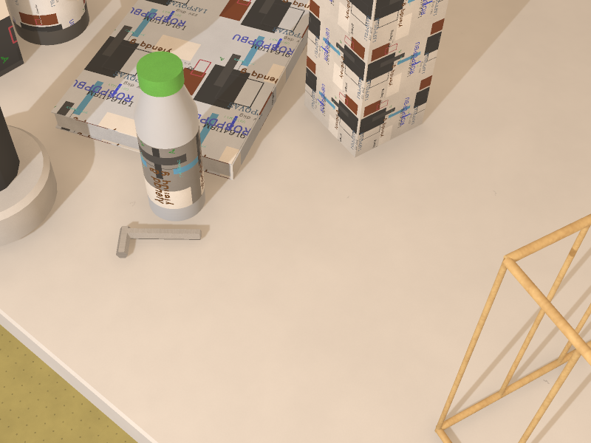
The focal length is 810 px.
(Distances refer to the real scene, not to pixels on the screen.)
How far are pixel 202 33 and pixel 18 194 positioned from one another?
0.237 m

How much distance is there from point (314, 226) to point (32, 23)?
323 mm

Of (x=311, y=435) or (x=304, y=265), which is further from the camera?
(x=304, y=265)

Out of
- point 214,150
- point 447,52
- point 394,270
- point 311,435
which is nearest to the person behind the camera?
point 311,435

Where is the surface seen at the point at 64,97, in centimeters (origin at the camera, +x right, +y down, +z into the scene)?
(-19.2, -10.3, 67.4)

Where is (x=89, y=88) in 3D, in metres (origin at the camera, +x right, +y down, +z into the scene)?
(-0.173, -0.111, 0.681)

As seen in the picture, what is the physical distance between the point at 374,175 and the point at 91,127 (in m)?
0.235

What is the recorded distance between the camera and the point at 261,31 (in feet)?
2.407

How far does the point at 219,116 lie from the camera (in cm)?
66.6

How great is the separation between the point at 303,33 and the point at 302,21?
16 mm

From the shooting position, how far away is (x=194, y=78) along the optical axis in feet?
2.273

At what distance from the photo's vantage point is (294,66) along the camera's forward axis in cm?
73.3

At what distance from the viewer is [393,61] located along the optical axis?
605mm

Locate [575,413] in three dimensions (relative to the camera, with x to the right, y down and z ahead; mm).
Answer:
(184, 126, 533)

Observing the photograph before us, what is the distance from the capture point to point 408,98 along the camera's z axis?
2.141 ft

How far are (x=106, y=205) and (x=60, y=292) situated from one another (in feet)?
0.273

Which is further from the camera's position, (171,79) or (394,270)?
(394,270)

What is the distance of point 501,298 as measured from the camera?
23.10 inches

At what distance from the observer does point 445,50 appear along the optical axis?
0.754 meters

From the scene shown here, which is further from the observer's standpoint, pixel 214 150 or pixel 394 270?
pixel 214 150

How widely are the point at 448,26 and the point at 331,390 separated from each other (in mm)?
400

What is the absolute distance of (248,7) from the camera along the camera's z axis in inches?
29.69

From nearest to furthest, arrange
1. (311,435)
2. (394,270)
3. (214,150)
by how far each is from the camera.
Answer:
(311,435), (394,270), (214,150)
